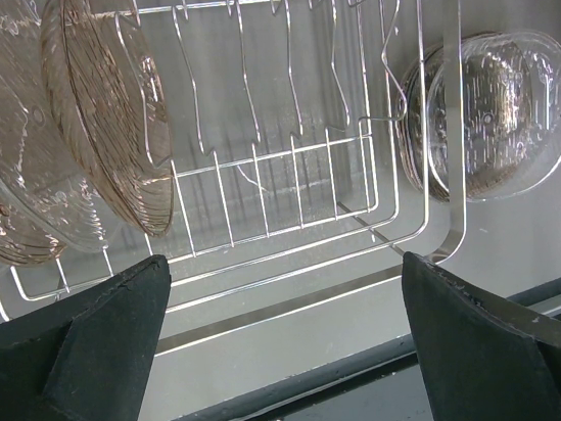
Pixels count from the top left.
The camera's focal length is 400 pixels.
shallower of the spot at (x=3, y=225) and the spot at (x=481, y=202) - the spot at (x=3, y=225)
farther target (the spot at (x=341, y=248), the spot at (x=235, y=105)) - the spot at (x=341, y=248)
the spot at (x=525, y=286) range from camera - 46.9 centimetres
